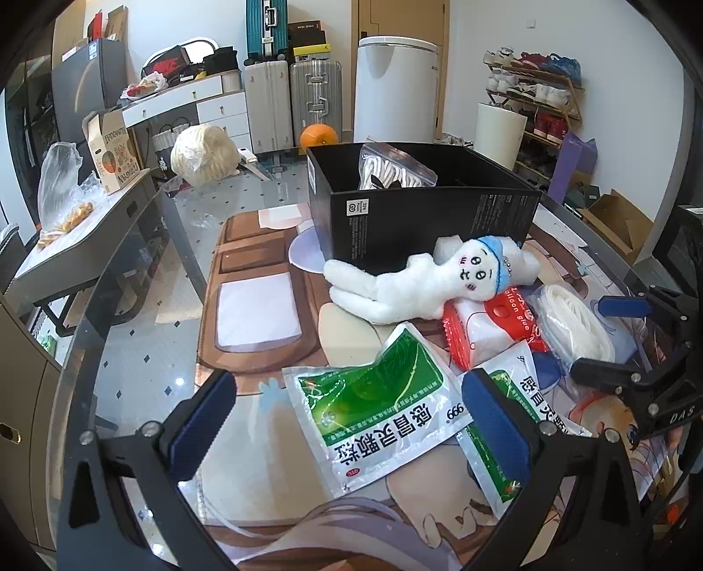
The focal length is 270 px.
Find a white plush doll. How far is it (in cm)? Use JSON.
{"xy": [479, 270], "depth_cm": 14.2}
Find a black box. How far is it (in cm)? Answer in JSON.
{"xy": [372, 230], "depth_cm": 16.0}
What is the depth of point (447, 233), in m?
0.176
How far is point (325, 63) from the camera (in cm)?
129.8
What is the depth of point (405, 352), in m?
0.138
